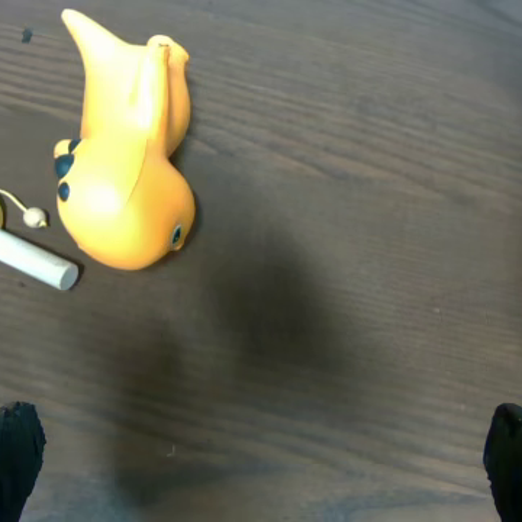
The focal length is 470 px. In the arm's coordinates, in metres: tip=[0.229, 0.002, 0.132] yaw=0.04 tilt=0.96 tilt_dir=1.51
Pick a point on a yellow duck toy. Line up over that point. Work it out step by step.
Yellow duck toy: at (126, 205)
Where the gripper would land: (208, 479)
Gap right in the picture ≈ -0.047 m
Gap up in the picture ≈ 0.109 m
Picture right, in the arm's axes = (cos(yaw), sin(yaw)) = (cos(0.04), sin(0.04)) = (0.999, 0.040)
Picture up, in the arm's axes = (-sin(yaw), cos(yaw)) = (-0.040, 0.999)
Move = gap right × picture right + gap up × picture up = -0.047 × (0.999, 0.040) + 0.109 × (-0.040, 0.999) = (-0.051, 0.107) m
New position = tip + move = (0.229, 0.002) + (-0.051, 0.107) = (0.178, 0.109) m
Length of the move = √((-0.051)² + 0.107²) = 0.119 m
Already lined up (within 0.02 m)? 0.119 ≥ 0.02, so no
